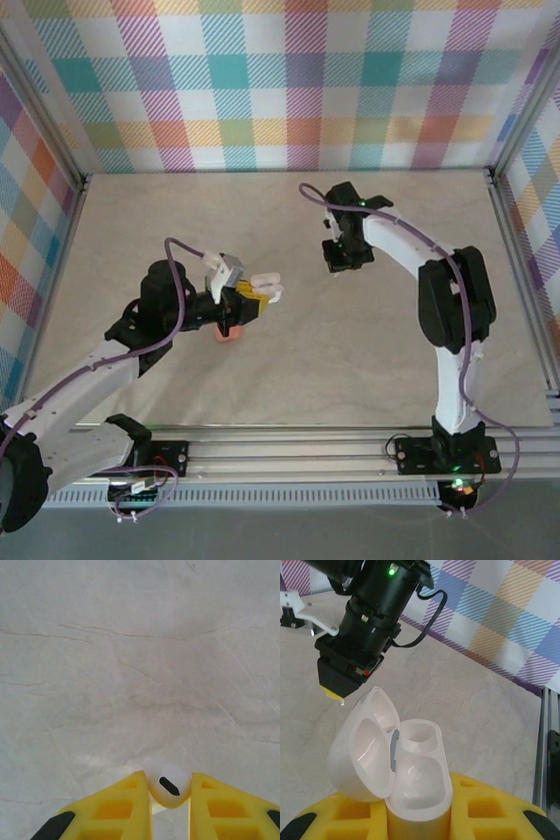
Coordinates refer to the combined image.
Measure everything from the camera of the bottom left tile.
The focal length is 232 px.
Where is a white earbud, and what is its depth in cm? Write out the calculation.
Position in the image: (166, 785)
Edges: (165, 807), (167, 763)
Size in the image = sqrt((167 - 165)^2 + (807 - 763)^2) = 44 px
Real size ≈ 1.5 cm
Depth = focal length * real size / size in the image = 232 * 1.5 / 44 = 7.9 cm
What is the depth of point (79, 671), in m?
0.139
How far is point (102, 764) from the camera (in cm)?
15.3
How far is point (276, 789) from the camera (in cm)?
14.6
